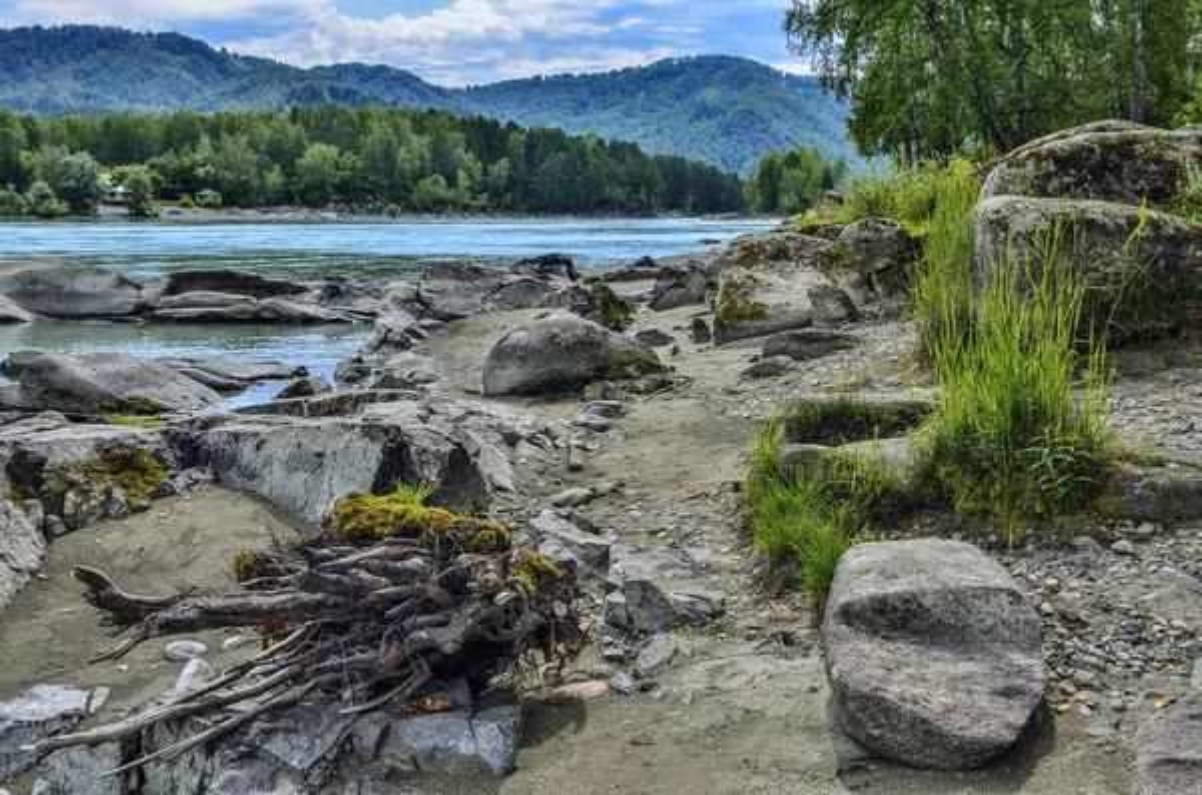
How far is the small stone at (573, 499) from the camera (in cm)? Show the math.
Endpoints: (550, 502), (595, 493)
Real size: about 37.7 cm
Size in pixels = sqrt((595 - 550)^2 + (502 - 493)^2) = 46 px
Focal length: about 1050 px
Distance from the camera = focal length * real size / size in pixels = 1050 * 37.7 / 46 = 860.5 cm
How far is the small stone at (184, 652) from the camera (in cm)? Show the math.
Endpoints: (162, 651), (206, 651)
Real size: about 25.3 cm
Size in pixels = 206 - 162 = 44 px
Distance from the camera = focal length * real size / size in pixels = 1050 * 25.3 / 44 = 603.8 cm
